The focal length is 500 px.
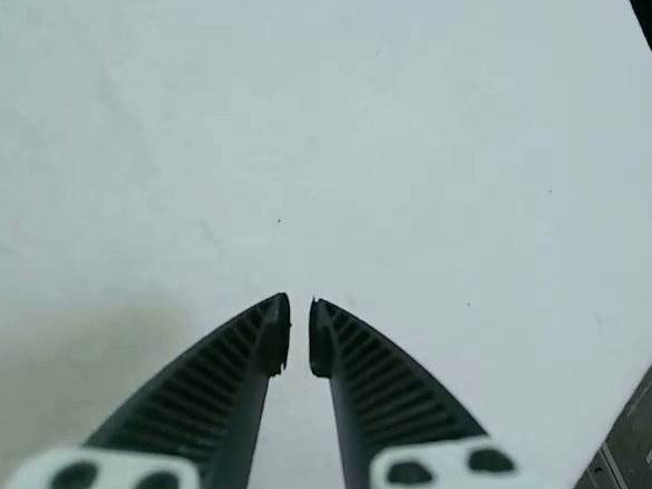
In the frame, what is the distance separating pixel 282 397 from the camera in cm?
17.5

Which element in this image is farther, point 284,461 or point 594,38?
point 594,38

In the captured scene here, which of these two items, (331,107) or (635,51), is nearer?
(331,107)

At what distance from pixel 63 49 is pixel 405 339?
0.160 metres

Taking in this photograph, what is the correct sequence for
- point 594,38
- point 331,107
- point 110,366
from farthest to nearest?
1. point 594,38
2. point 331,107
3. point 110,366

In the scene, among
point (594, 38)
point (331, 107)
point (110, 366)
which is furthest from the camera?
point (594, 38)

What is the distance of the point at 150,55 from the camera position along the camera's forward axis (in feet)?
0.542

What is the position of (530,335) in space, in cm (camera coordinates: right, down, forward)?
(10.0, 4.4, 24.5)

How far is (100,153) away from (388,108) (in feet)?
0.401

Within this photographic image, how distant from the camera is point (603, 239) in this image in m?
0.284

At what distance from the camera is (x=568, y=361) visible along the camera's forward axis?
25.6 cm

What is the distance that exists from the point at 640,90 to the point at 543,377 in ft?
0.673

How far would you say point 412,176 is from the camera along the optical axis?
224 millimetres

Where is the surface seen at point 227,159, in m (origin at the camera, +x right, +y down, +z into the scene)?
(-0.035, -0.030, 0.176)

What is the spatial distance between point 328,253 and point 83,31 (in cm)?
11.0

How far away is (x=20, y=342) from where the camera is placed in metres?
0.138

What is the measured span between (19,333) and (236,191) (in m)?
0.078

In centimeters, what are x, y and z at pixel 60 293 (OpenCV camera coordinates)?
(-7.5, 1.4, 14.4)

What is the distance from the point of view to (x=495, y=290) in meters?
0.238

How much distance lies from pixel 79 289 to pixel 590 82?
0.963 feet

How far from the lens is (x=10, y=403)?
0.135 metres

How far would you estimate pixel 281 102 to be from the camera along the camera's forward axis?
0.192 meters
